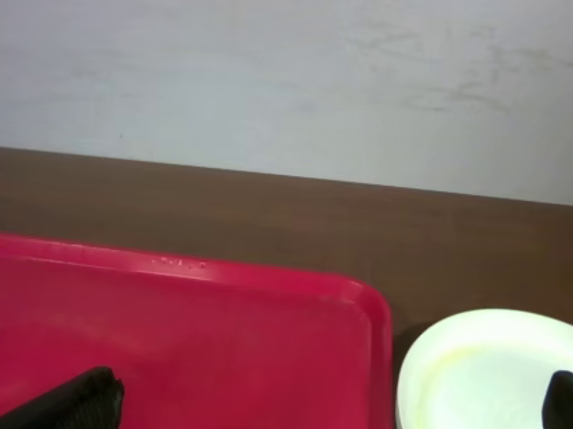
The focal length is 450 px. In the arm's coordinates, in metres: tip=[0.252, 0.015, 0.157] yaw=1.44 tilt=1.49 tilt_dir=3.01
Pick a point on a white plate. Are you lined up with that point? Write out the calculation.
White plate: at (484, 360)
Spot straight below the gripper: below the image
Error right in the image ≈ 0.124 m
Error up in the image ≈ 0.174 m
Image right, in the arm's axes = (cos(yaw), sin(yaw)) = (cos(1.44), sin(1.44)) = (0.130, 0.991)
Image up, in the arm's axes = (-sin(yaw), cos(yaw)) = (-0.991, 0.130)
Move = error right * image right + error up * image up = 0.124 * (0.130, 0.991) + 0.174 * (-0.991, 0.130) = (-0.156, 0.146) m
Target = tip + move = (0.252, 0.015) + (-0.156, 0.146) = (0.096, 0.161) m
Distance to move = sqrt((-0.156)^2 + 0.146^2) = 0.214 m
Lined up (within 0.02 m)? 0.214 >= 0.02, so no
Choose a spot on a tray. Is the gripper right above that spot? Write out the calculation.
Tray: at (244, 347)
Spot straight below the gripper: below the image
Error right in the image ≈ -0.055 m
Error up in the image ≈ 0.182 m
Image right, in the arm's axes = (cos(yaw), sin(yaw)) = (cos(1.44), sin(1.44)) = (0.130, 0.991)
Image up, in the arm's axes = (-sin(yaw), cos(yaw)) = (-0.991, 0.130)
Move = error right * image right + error up * image up = -0.055 * (0.130, 0.991) + 0.182 * (-0.991, 0.130) = (-0.188, -0.031) m
Target = tip + move = (0.252, 0.015) + (-0.188, -0.031) = (0.064, -0.016) m
Distance to move = sqrt((-0.188)^2 + (-0.031)^2) = 0.191 m
Lined up (within 0.02 m)? 0.191 >= 0.02, so no
